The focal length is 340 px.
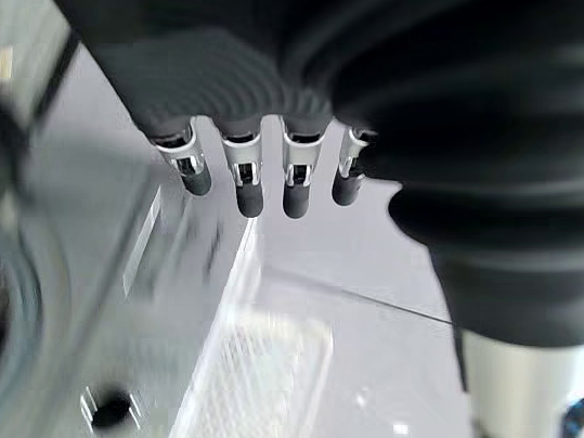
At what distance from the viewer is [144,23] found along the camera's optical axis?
0.212 ft

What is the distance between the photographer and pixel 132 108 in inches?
3.64

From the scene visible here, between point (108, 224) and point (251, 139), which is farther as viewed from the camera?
point (108, 224)

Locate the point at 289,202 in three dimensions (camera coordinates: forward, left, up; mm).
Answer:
(194, 1, 9)

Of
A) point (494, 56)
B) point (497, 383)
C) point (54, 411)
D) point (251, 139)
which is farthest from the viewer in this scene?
point (54, 411)

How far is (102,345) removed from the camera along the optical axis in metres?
0.345

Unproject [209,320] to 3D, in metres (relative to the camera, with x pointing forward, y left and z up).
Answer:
(0.360, 0.090, -0.111)

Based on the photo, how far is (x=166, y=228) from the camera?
37.4 centimetres

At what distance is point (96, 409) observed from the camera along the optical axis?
333 mm

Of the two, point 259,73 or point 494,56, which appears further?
point 259,73

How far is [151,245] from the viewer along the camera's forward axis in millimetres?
369

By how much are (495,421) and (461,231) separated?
49 mm

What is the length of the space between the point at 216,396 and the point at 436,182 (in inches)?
17.42

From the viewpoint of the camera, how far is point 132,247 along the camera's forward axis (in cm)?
36.6

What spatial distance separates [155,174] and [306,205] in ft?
0.817

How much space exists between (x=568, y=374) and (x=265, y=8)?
0.087 meters

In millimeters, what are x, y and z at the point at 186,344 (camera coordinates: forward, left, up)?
(354, 114, -136)

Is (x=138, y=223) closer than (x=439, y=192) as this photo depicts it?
No

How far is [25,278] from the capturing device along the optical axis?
1.173ft

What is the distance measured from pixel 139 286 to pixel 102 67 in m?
0.328

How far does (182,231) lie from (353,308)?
0.414m

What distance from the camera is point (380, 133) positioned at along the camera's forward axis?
0.069m

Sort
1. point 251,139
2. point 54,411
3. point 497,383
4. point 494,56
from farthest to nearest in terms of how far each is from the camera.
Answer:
point 54,411 > point 251,139 > point 497,383 > point 494,56
